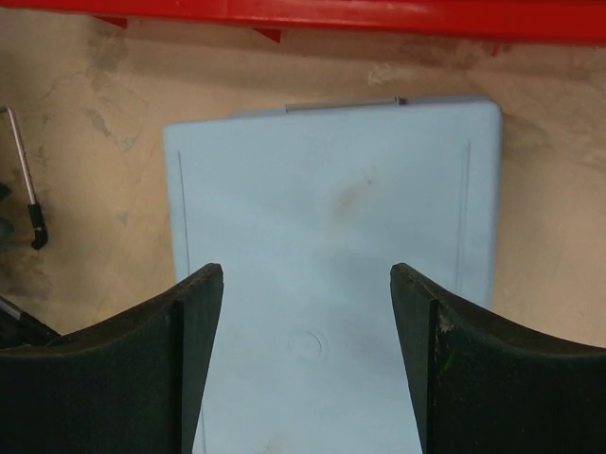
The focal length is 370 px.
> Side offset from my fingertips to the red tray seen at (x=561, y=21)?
Right by 0.107 meters.
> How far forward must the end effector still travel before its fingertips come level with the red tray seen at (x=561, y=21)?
0.084 meters.
